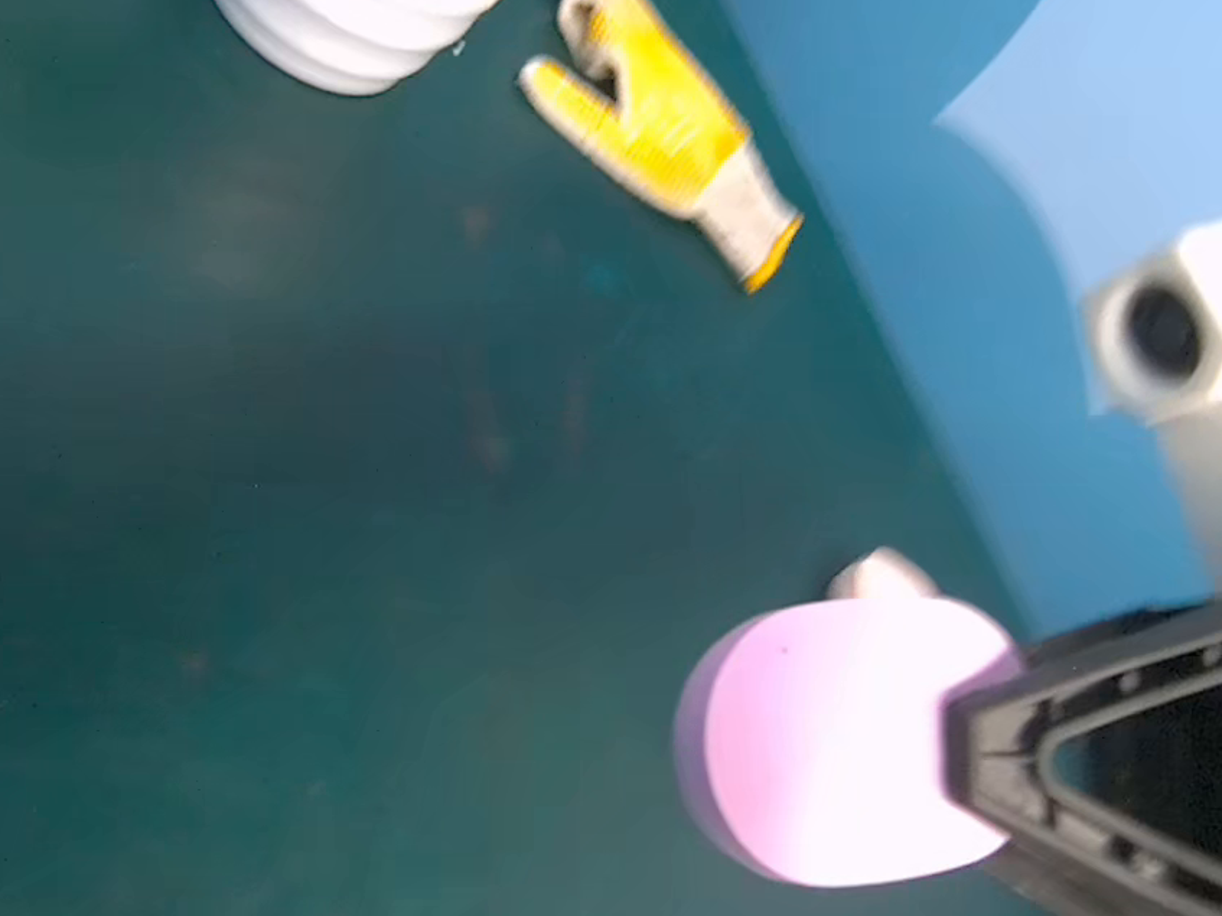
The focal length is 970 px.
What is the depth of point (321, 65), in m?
0.398
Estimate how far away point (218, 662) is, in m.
0.293
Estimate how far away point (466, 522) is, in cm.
37.1
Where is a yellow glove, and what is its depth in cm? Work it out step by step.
Pixel: (665, 137)
Endpoints: (560, 9), (764, 281)
Size in pixels = √((764 - 560)² + (281 - 9)²) = 340 px
True size ≈ 17.9 cm
Depth = focal length · true size / size in pixels = 970 · 17.9 / 340 = 51.1 cm
